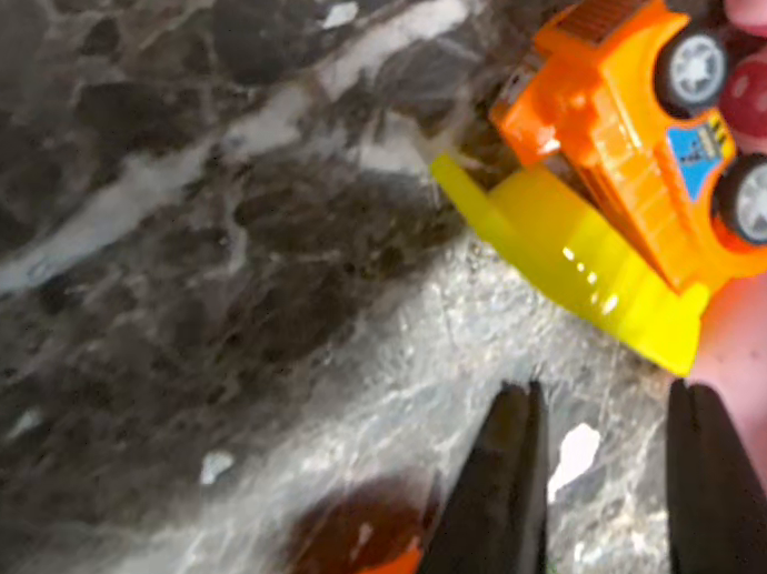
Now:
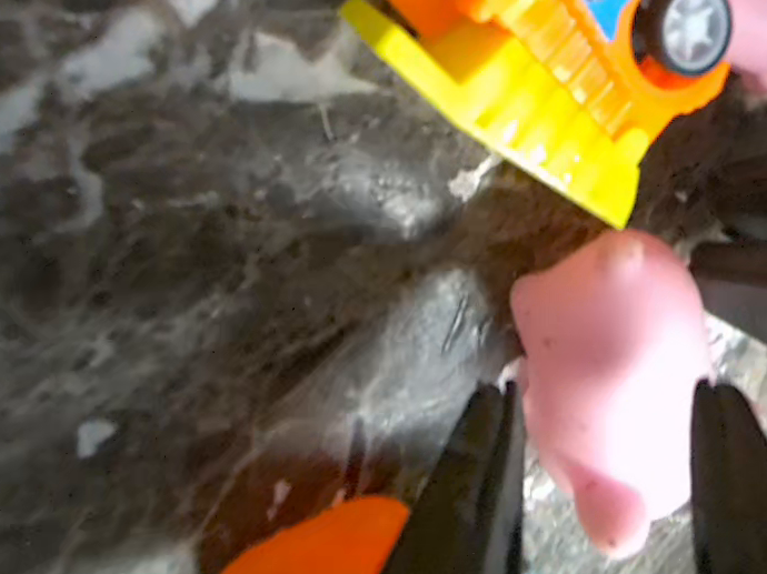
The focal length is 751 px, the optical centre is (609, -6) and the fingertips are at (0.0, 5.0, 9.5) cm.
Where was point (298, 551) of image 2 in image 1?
out of view
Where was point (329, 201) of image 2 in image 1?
[432, 265]
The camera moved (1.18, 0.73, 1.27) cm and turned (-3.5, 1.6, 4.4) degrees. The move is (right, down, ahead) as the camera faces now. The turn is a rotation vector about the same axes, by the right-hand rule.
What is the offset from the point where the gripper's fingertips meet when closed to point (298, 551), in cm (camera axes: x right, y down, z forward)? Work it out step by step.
In image 1: out of view, so can't triangulate
Estimated depth ≈ 10.0 cm
Right of the camera ≈ -4.1 cm
Down from the camera ≈ 7.0 cm
Offset = (right, down, depth) - fingertips = (-4.1, 7.0, 10.0) - (0.0, 5.0, 9.5) = (-4.1, 2.0, 0.5) cm
Between the fingers? no
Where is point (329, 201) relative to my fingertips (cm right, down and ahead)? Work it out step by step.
In image 1: (432, 265)
Lens distortion: small
Without the rotation = (432, 265) rotated by (3.5, -1.6, -4.4) degrees = (433, 229)
Parallax in x = 433 - 329 = 104 px
Pixels from centre = 433 - 609 = -176 px
Depth = (focal length * move right - pixels from centre * move ahead) / parallax = (751 * 1.18 - (-176) * 1.27) / 104 = (886.18 - (-223.52)) / 104 = 1109.7 / 104 = 10.7 cm
Right of the camera = (x - centre x) * depth / focal length = (329 - 609) * 10.7 / 751 = -4.0 cm
Down from the camera = (y - centre y) * depth / focal length = (201 - (-6)) * 10.7 / 751 = 2.9 cm
Offset = (right, down, depth) - fingertips = (-4.0, 2.9, 10.7) - (0.0, 5.0, 9.5) = (-4.0, -2.1, 1.2) cm
Between the fingers? no
